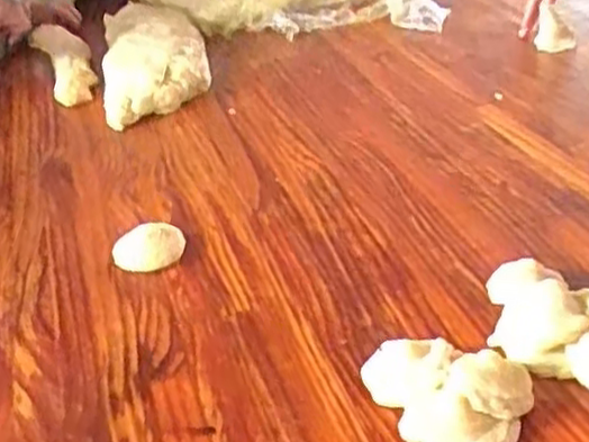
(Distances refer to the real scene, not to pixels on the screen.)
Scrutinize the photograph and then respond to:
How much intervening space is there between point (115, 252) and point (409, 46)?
73.5 cm

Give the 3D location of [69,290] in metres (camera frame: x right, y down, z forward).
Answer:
(-0.260, 0.080, 0.953)

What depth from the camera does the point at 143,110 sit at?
4.280ft

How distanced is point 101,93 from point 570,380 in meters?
0.975

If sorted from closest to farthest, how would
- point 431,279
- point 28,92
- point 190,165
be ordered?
1. point 431,279
2. point 190,165
3. point 28,92

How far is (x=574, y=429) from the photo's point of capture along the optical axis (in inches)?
27.15

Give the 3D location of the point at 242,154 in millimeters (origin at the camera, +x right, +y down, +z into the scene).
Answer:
(-76, -97, 1188)

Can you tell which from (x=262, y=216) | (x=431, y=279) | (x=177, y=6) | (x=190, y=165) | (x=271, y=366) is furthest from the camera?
(x=177, y=6)

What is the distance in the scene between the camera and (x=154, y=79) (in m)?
1.339

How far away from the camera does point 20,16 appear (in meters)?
1.651

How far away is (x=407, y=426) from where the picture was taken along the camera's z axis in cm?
70.7

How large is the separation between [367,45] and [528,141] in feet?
1.585

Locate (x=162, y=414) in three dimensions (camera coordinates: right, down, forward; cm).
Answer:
(-12.3, 18.0, 77.3)

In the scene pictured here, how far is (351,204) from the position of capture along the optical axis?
103.9 cm

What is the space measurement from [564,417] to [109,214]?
64.5 centimetres

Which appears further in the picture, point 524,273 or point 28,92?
point 28,92

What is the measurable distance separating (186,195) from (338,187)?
206 mm

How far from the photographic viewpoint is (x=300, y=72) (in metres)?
1.446

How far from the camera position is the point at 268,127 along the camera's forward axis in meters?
1.246

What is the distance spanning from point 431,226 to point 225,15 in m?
0.765

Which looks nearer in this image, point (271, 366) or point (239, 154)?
point (271, 366)

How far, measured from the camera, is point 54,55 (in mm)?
1533

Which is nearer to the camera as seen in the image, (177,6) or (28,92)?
(28,92)
